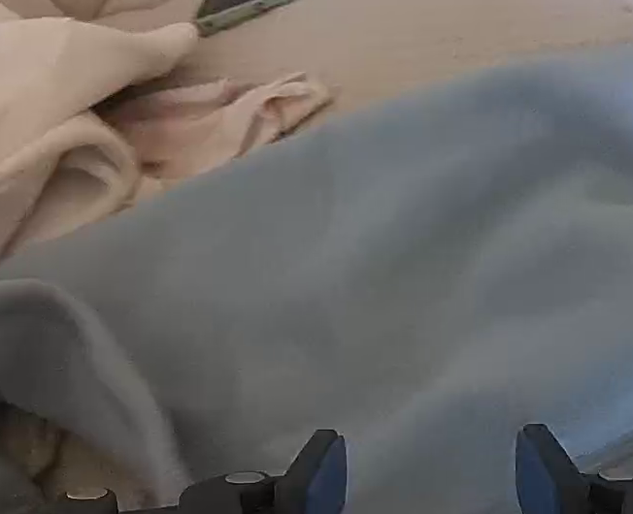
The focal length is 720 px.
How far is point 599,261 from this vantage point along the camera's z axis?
186 mm

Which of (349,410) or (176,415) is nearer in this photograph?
(349,410)

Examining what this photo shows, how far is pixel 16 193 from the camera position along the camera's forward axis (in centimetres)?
33.9

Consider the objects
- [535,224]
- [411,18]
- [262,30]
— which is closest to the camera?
[535,224]

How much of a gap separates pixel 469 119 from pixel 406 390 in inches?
3.58

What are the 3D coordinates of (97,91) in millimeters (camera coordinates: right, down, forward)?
(-114, -84, 356)

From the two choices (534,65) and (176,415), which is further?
(176,415)

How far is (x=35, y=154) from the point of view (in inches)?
13.09

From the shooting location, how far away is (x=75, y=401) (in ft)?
0.923

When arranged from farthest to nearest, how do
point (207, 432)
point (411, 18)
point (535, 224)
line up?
point (411, 18), point (207, 432), point (535, 224)

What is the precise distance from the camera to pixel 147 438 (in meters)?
0.245

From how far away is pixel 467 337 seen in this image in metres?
0.203

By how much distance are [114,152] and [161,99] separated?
0.044 m

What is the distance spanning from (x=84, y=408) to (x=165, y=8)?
361 millimetres

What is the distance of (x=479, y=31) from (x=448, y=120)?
0.084 meters

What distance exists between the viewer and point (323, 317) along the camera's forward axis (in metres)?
0.242

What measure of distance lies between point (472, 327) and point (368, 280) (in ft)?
0.149

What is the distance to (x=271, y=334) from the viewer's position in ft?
0.826

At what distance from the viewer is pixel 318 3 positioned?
0.396m

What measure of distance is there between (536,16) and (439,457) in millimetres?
191

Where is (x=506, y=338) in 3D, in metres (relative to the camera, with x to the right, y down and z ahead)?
(0.051, 0.022, 0.192)

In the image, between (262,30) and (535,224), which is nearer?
(535,224)

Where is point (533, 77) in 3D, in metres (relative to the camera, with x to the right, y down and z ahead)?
(0.067, -0.057, 0.217)
